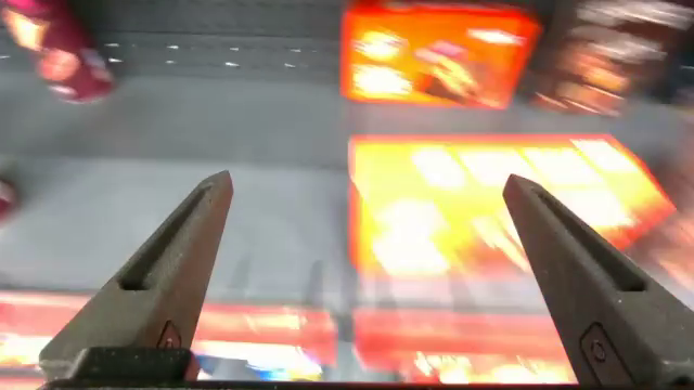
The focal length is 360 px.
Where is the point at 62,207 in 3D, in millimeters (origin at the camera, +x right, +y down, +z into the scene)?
(-274, 12, 340)

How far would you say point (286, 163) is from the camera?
0.379 metres

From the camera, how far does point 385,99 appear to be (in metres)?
0.434

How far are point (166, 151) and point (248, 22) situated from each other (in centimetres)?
17.7

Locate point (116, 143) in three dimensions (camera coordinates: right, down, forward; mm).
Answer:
(-256, -57, 394)

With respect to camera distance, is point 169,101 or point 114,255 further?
point 169,101

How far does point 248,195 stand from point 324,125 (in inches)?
4.96

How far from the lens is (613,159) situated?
0.277m

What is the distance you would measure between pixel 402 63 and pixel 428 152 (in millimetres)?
165

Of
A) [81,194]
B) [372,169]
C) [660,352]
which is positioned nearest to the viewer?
[660,352]

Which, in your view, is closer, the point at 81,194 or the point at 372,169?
the point at 372,169

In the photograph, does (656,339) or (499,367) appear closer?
(656,339)

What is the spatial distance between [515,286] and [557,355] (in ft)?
0.185

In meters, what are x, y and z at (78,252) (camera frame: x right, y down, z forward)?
(-0.235, 0.051, 0.309)

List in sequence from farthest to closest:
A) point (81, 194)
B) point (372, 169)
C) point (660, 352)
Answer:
1. point (81, 194)
2. point (372, 169)
3. point (660, 352)

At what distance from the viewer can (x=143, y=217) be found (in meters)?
0.333

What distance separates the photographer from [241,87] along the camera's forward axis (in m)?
0.453

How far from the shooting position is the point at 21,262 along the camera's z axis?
0.303 metres

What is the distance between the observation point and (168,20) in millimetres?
411

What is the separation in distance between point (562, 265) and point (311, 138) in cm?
33.5

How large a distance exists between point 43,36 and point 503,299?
19.61 inches

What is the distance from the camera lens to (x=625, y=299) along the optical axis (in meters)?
0.075

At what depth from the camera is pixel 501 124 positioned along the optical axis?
41.3 centimetres
